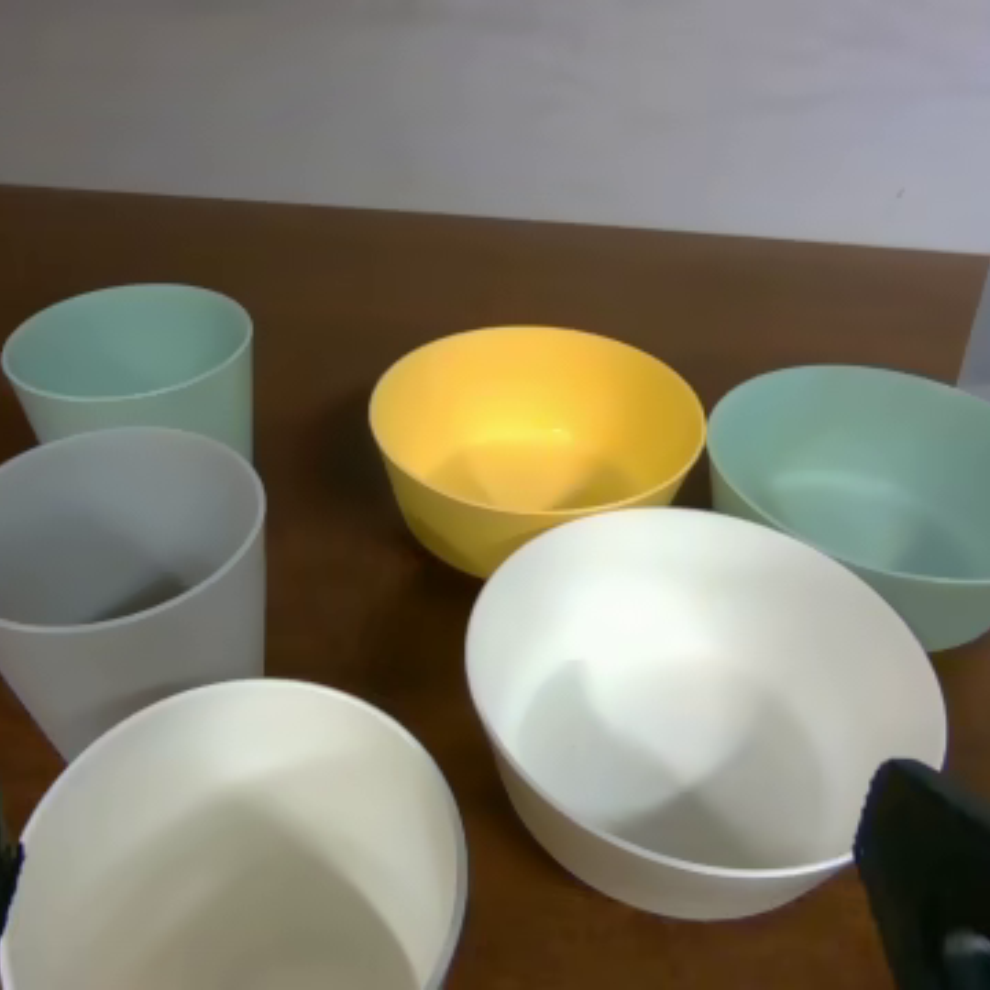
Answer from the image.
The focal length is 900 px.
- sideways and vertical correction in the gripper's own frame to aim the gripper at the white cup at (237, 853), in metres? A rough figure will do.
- 0.05 m to the left and 0.08 m down
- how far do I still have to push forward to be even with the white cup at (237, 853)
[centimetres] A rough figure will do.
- 7 cm
